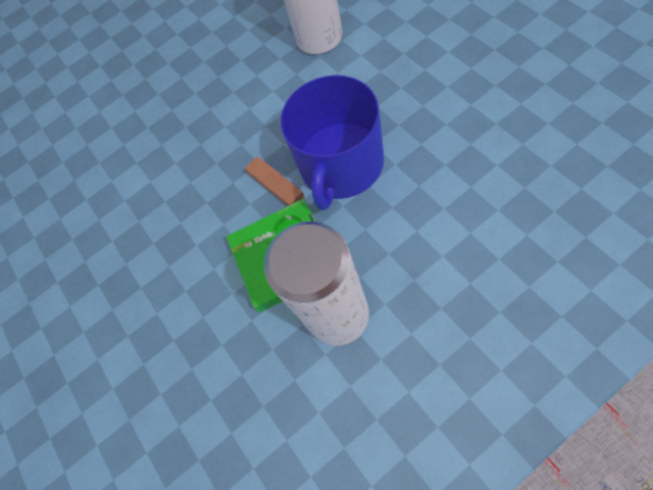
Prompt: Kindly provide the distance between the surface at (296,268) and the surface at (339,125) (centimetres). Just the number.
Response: 23.9

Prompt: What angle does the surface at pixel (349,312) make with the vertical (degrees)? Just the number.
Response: 0

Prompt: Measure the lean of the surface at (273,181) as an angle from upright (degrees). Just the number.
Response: 90

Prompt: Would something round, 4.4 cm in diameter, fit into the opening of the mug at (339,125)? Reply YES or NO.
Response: YES

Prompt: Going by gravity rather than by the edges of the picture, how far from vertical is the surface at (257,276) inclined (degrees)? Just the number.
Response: 90

